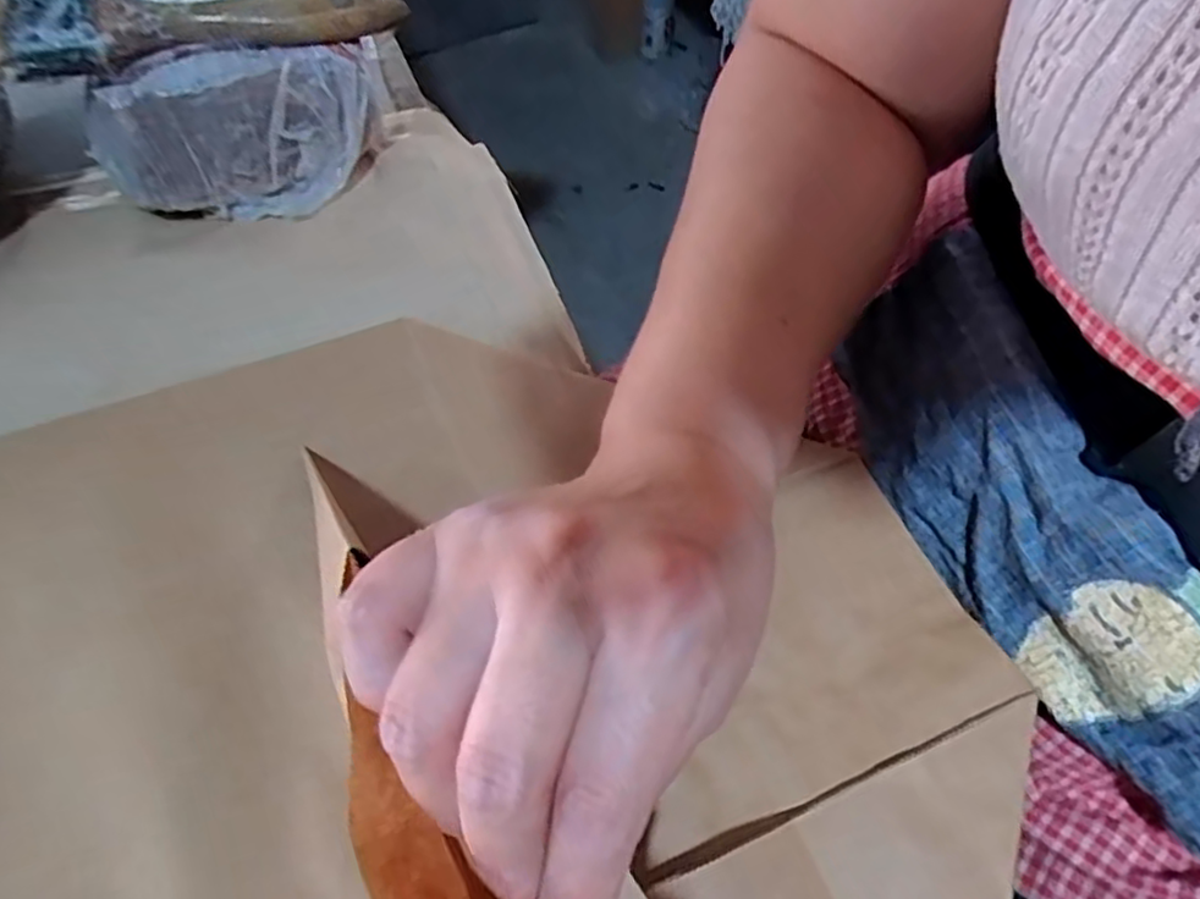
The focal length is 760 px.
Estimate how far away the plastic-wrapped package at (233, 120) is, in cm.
35.1
